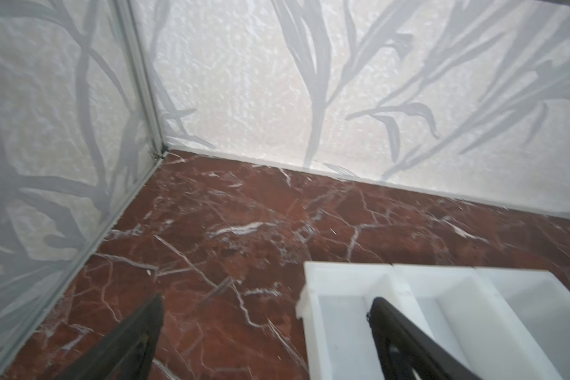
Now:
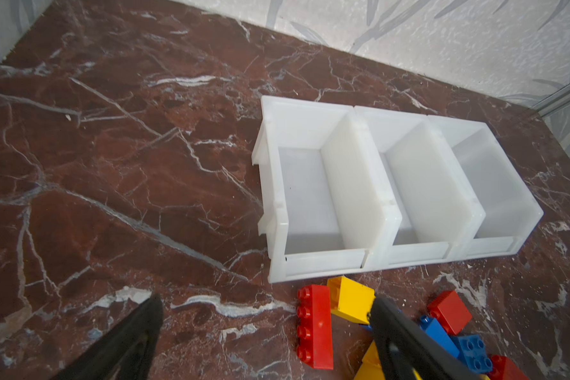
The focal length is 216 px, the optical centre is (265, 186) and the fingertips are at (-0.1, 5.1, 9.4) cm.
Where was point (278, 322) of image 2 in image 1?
out of view
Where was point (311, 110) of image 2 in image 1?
[350, 273]
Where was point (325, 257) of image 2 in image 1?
out of view
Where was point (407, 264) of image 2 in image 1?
out of view
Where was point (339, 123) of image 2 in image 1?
[380, 280]
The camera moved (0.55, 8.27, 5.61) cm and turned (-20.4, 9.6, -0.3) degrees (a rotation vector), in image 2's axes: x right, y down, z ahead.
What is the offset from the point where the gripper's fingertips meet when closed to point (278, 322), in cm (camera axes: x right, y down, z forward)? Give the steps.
In image 1: out of view, so can't triangulate
Depth by eye: about 22.4 cm
Right of the camera: about 1.4 cm
Down from the camera: about 13.2 cm
From the fingertips = (right, down, depth) - fingertips = (1.4, 13.2, 22.4) - (-0.1, 5.1, 9.4) = (1.5, 8.1, 13.0) cm
If I closed now, would that point be between the fingertips? no
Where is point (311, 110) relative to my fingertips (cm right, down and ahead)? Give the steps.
In image 1: (350, 273)
Lens distortion: small, but non-square pixels can throw off triangulation
Depth by eye: about 25.7 cm
Right of the camera: about 5.5 cm
Down from the camera: about -8.5 cm
From the fingertips = (right, down, depth) - fingertips = (5.5, -8.5, 25.7) - (-0.1, 5.1, 9.4) = (5.6, -13.6, 16.3) cm
If I closed now, would that point be between the fingertips? no
